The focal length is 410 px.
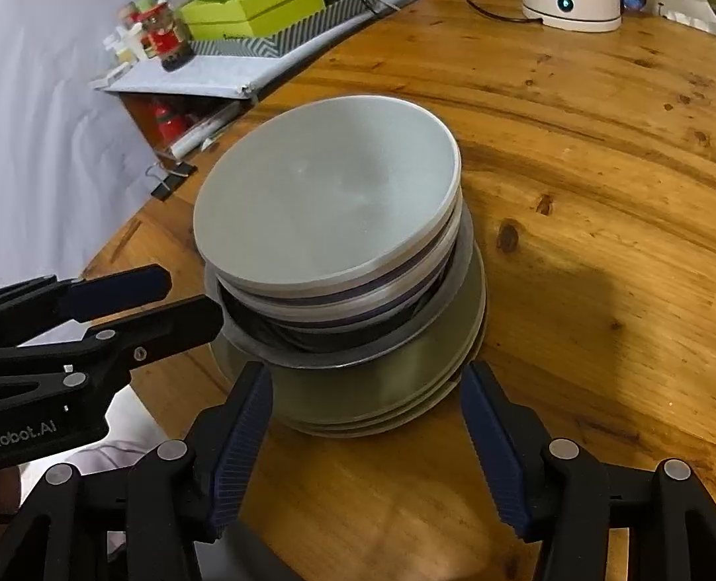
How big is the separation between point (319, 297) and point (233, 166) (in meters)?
0.088

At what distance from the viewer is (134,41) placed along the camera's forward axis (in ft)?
2.536

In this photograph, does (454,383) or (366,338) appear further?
(454,383)

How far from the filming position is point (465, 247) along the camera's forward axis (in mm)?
167

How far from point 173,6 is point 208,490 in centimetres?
89.6

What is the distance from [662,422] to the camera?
0.151 m

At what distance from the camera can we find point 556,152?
0.878 ft

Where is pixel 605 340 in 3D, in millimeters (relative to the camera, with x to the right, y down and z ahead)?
(130, 28, 185)

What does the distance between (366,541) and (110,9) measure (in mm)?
1228

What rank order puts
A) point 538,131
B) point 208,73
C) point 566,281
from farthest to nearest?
point 208,73, point 538,131, point 566,281

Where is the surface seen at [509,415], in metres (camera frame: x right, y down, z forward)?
(0.037, 0.031, 0.091)

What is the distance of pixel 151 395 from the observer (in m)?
0.239

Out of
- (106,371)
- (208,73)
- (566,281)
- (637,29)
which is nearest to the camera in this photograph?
(106,371)

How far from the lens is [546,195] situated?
247 mm

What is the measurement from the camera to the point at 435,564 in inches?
5.88

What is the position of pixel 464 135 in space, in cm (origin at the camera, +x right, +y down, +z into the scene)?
(8.5, -12.4, 30.2)

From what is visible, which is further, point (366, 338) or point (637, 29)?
point (637, 29)

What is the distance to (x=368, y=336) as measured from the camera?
155mm

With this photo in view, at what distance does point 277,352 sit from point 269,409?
4.6 centimetres

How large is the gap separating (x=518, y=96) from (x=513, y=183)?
0.123 meters

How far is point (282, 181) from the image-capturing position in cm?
18.8

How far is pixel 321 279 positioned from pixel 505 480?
0.261 ft

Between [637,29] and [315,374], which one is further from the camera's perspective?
[637,29]
